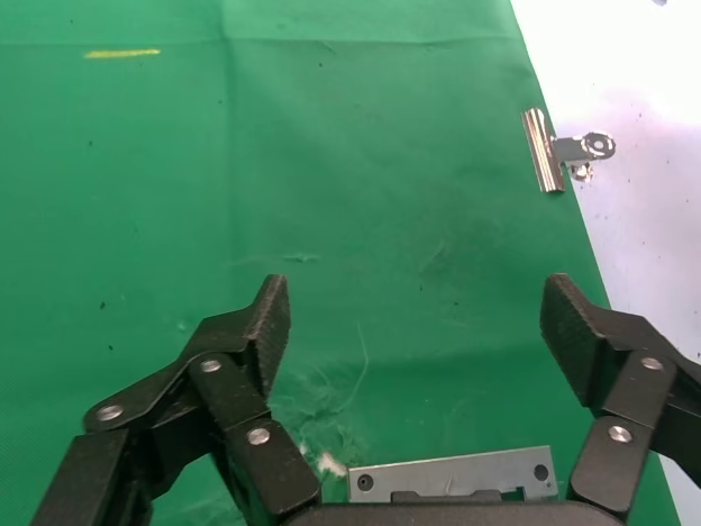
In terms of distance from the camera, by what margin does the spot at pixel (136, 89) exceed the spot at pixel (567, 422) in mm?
73
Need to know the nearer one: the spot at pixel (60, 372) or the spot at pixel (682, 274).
spot at pixel (60, 372)
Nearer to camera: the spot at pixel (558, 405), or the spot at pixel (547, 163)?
spot at pixel (558, 405)
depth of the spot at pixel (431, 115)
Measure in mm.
369
